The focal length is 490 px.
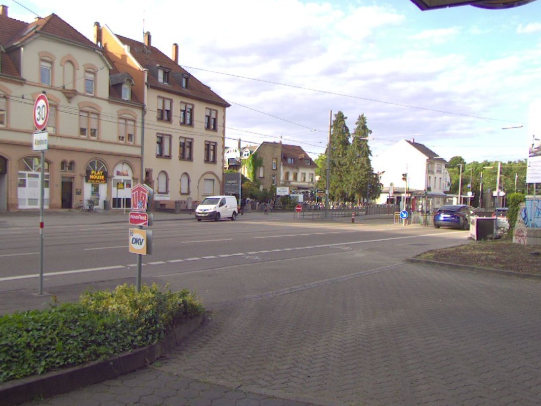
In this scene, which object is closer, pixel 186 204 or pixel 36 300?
pixel 36 300

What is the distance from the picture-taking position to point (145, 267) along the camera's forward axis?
11.6 meters

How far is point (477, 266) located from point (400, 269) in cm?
169

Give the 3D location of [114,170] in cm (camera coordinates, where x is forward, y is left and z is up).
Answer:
(4147, 1373, 274)

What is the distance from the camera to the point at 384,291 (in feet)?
30.7

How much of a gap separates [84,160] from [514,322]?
121 feet

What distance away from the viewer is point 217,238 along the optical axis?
1923 centimetres

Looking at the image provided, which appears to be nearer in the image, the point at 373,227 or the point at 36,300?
the point at 36,300

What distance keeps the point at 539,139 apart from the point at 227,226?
1438cm

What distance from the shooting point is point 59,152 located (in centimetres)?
3636

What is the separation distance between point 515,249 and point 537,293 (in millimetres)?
5924

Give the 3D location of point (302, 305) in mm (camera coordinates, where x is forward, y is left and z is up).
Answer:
(7926, -484, -1593)

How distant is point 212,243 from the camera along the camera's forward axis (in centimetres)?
1732

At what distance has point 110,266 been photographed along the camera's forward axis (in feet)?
37.3

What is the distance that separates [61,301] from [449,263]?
9654 mm

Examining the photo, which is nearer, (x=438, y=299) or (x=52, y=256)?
(x=438, y=299)

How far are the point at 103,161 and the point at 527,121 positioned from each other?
102ft

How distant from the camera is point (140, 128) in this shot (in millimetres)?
43425

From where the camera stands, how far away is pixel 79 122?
38.1 metres

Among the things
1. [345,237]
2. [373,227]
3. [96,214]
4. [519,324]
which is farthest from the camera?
[96,214]

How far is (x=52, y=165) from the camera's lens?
35.9 meters

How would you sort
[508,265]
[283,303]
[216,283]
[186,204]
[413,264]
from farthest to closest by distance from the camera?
[186,204] → [413,264] → [508,265] → [216,283] → [283,303]

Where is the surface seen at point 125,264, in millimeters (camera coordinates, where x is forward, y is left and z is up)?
(11929, 3678, -1484)
